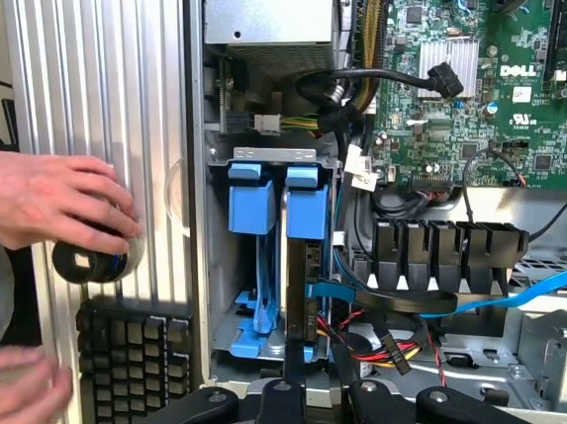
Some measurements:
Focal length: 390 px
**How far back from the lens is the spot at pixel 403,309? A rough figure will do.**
Approximately 20 centimetres.

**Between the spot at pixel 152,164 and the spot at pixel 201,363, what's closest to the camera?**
The spot at pixel 201,363.

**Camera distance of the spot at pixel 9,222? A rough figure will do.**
Approximately 33 centimetres.

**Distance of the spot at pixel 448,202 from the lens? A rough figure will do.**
Approximately 34 centimetres.

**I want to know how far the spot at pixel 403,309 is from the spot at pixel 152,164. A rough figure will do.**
Approximately 28 centimetres.

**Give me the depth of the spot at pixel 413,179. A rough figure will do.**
Approximately 32 centimetres.

